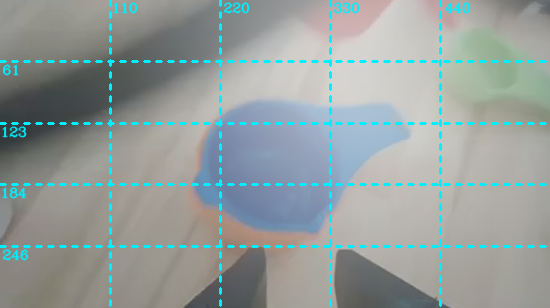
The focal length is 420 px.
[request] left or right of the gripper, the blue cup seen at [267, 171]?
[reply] Left!
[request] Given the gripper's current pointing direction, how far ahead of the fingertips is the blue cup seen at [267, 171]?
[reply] It's 159 mm.
